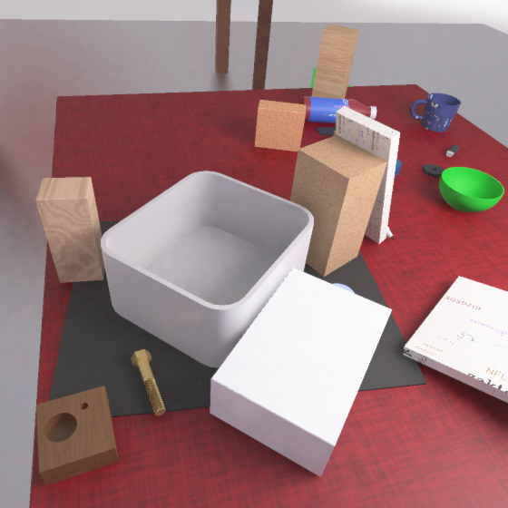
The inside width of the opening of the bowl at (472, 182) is 10.4 centimetres.
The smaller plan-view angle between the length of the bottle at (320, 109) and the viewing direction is 83°.
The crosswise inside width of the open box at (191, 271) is 18.2 centimetres.
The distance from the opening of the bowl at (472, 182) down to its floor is 4.4 centimetres.
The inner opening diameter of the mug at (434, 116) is 7.1 centimetres.
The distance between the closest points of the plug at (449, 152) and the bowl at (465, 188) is 12.8 centimetres.
